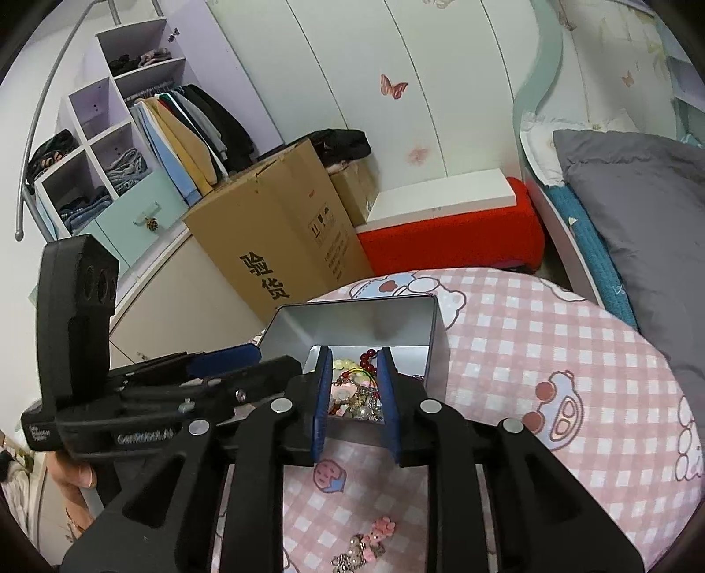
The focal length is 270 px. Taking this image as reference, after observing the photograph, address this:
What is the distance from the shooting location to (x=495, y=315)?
0.714 ft

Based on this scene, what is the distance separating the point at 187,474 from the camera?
0.151 feet

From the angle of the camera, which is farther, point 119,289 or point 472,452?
point 119,289

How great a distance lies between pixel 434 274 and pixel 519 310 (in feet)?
0.34

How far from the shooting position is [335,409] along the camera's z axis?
0.671ft

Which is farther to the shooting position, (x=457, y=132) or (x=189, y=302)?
(x=457, y=132)

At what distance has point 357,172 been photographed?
43.93 inches

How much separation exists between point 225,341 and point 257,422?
3.525ft

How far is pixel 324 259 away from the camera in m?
0.86

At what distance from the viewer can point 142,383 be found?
127 mm

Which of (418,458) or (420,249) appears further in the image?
(420,249)

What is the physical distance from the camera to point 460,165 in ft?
3.70

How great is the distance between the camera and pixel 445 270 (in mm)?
282

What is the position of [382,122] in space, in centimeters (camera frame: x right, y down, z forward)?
(14.3, -75.2, 108.2)

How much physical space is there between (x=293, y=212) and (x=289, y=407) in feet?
2.40

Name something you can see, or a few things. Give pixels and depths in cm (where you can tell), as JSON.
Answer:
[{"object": "wardrobe shelf", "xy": [110, 154]}, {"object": "tin", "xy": [353, 321], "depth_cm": 22.8}]

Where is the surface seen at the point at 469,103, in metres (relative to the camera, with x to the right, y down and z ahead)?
(0.511, -0.793, 0.899)

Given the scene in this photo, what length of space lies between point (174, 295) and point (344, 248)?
25.53 inches
